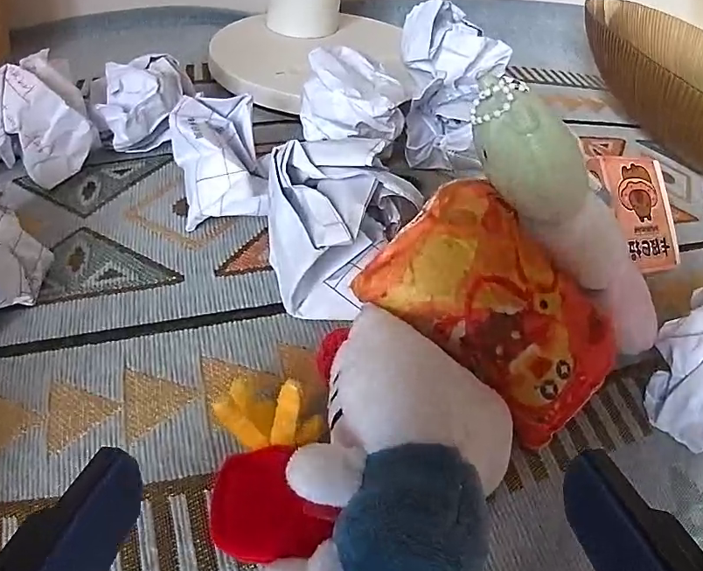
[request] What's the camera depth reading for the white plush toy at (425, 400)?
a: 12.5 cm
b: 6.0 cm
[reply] a
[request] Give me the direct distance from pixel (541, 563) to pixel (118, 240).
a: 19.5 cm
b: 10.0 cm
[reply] a
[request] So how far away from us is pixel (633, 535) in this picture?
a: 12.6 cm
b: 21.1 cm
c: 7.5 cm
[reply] c
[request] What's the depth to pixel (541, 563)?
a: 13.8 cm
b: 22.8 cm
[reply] a
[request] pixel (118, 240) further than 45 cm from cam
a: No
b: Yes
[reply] a
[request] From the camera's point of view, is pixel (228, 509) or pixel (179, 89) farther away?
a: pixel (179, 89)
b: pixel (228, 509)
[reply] a
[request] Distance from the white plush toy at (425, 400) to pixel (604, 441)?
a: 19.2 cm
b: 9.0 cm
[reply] b
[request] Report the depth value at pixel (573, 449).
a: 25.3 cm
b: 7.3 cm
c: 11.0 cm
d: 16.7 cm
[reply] d
